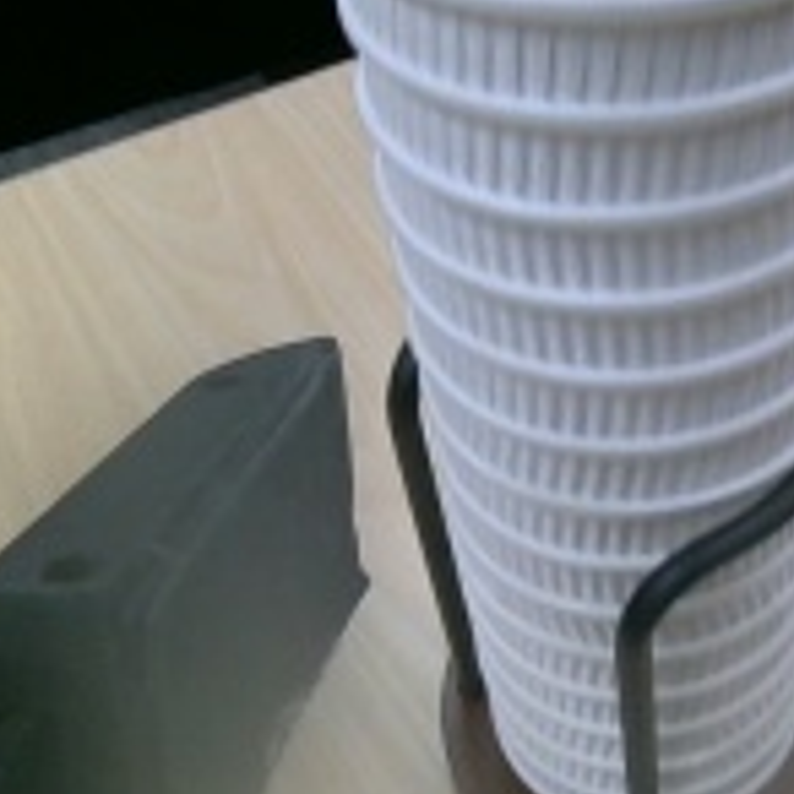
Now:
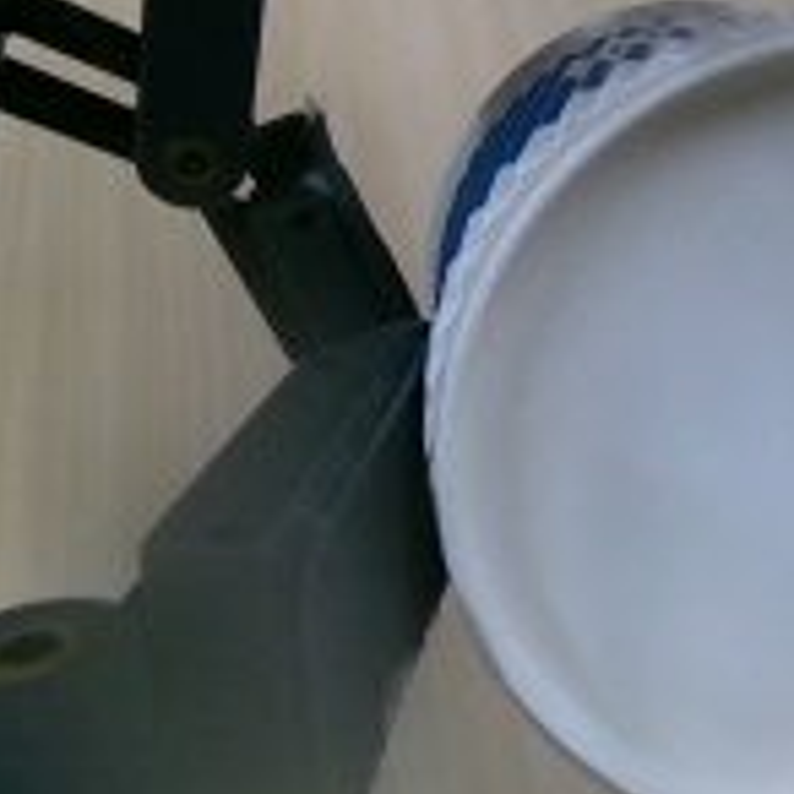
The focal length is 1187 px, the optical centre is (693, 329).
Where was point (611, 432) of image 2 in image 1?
out of view
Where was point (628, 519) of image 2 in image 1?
out of view
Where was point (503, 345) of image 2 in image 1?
out of view
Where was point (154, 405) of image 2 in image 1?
out of view
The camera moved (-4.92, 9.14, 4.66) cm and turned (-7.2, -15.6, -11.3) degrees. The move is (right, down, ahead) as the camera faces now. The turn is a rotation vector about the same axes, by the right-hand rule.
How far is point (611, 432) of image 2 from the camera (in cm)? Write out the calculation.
Match in image 1: out of view, so can't triangulate
Depth ≈ 7.9 cm
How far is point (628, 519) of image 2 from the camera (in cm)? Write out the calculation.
Match in image 1: out of view, so can't triangulate
Depth ≈ 8.0 cm
